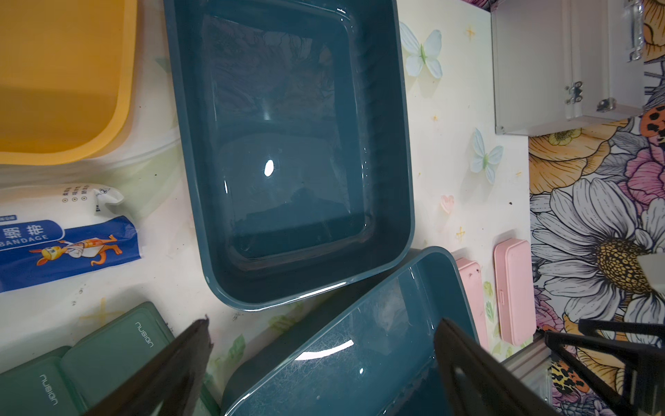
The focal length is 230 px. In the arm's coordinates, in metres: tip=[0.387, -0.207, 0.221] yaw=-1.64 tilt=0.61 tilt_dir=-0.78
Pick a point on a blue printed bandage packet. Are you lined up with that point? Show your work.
Blue printed bandage packet: at (65, 233)
Where the gripper would land if lowered straight down: (255, 242)
Gap right in the image ≈ -0.155 m
Gap up in the image ≈ 0.025 m
Image right, in the arm's axes = (cos(yaw), sin(yaw)) = (cos(-1.64), sin(-1.64)) = (-0.069, -0.998)
Image up, in the arm's axes = (-sin(yaw), cos(yaw)) = (0.998, -0.069)
Move = gap right × image right + gap up × image up = -0.155 × (-0.069, -0.998) + 0.025 × (0.998, -0.069) = (0.036, 0.153) m
Target = tip + move = (0.387, -0.207) + (0.036, 0.153) = (0.423, -0.054) m
Distance to move = √(0.036² + 0.153²) = 0.157 m
Lined up (within 0.02 m)? 0.157 ≥ 0.02, so no
